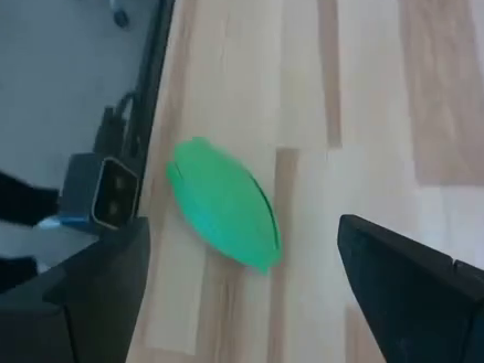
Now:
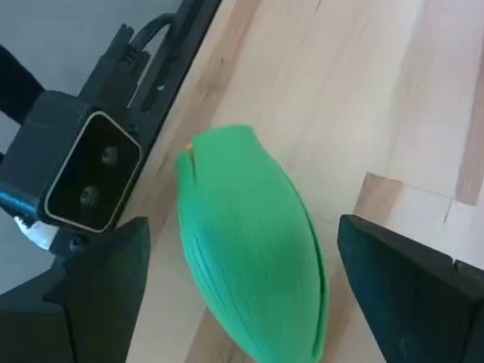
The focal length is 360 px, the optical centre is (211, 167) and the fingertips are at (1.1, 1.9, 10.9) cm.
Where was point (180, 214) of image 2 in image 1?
[178, 202]
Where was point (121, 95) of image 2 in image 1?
[115, 147]
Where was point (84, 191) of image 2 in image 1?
[110, 205]
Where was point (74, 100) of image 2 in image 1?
[92, 155]
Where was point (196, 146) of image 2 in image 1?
[177, 159]
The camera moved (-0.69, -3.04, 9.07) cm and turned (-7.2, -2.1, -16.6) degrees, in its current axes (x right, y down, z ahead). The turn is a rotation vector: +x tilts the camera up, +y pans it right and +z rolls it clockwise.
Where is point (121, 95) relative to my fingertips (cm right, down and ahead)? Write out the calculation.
Match in image 1: (115, 147)
Lens distortion: small, but the parallax is too slight for a reliable depth
Depth ≈ 15.4 cm
Right of the camera = (x − centre x) × depth / focal length = (121 − 211) × 15.4 / 360 = -3.9 cm
Down from the camera = (y − centre y) × depth / focal length = (95 − 167) × 15.4 / 360 = -3.1 cm
From the fingertips = (right, down, depth) − fingertips = (-3.9, -3.1, 15.4) − (1.1, 1.9, 10.9) = (-5.0, -5.0, 4.5) cm
Would closing now pinch that exact spot? no
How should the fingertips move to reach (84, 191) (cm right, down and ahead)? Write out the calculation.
Match in image 1: (110, 205)
Lens distortion: small
Corrected for the turn = (110, 205) rotated by (7.2, 2.1, 16.6) degrees = (124, 132)
Shift in y = 132 − 191 = -59 px
Pixels from centre = 132 − 167 = -35 px
Depth = (focal length × move down − pixels from centre × move ahead) / shift = (360 × (-3.04) − (-35) × 9.07) / (-59) = (-1094.4 − (-317.45)) / (-59) = -776.95 / (-59) = 13.2 cm
Right of the camera = (x − centre x) × depth / focal length = (84 − 211) × 13.2 / 360 = -4.7 cm
Down from the camera = (y − centre y) × depth / focal length = (191 − 167) × 13.2 / 360 = 0.9 cm
From the fingertips = (right, down, depth) − fingertips = (-4.7, 0.9, 13.2) − (1.1, 1.9, 10.9) = (-5.8, -1.0, 2.3) cm
Would closing now pinch that exact spot? no
